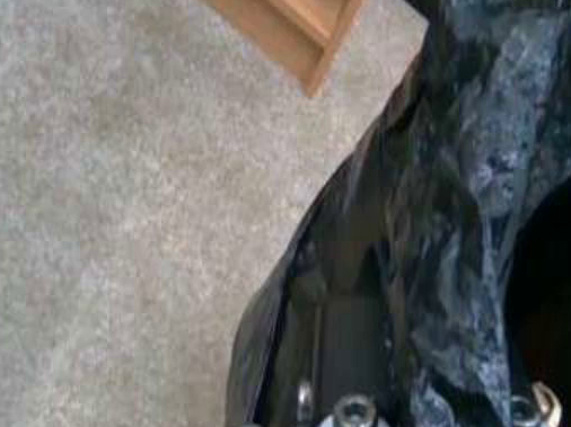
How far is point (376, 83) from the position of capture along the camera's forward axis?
30.75 inches

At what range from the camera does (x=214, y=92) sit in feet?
2.057

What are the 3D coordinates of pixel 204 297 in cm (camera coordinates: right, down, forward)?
(-7.1, 5.7, 50.2)

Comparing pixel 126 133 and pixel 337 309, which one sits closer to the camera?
pixel 337 309

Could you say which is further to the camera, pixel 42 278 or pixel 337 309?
pixel 42 278

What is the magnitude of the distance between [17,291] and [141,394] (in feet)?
0.353

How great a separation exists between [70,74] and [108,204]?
11.1 centimetres

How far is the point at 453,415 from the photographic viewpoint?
0.272ft

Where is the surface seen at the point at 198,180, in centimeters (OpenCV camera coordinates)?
(-8.4, -2.3, 56.0)

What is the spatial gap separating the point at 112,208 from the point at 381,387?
440 mm

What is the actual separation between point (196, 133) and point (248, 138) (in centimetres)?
5.9

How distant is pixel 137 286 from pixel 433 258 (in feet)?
1.369

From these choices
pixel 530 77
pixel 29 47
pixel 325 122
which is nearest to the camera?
pixel 530 77

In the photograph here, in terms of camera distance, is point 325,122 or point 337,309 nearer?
point 337,309

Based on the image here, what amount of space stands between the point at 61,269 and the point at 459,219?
1.381 ft

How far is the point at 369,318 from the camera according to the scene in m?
0.107

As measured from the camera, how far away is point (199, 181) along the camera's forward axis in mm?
561

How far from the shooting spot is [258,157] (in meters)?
0.613

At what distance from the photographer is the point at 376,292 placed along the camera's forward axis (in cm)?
11.1

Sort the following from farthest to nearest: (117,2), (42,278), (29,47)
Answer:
(117,2) > (29,47) > (42,278)

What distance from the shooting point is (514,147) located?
0.097 meters

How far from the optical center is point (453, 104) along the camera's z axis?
0.104 meters

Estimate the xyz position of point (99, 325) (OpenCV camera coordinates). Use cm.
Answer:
(-14.5, 6.7, 45.1)
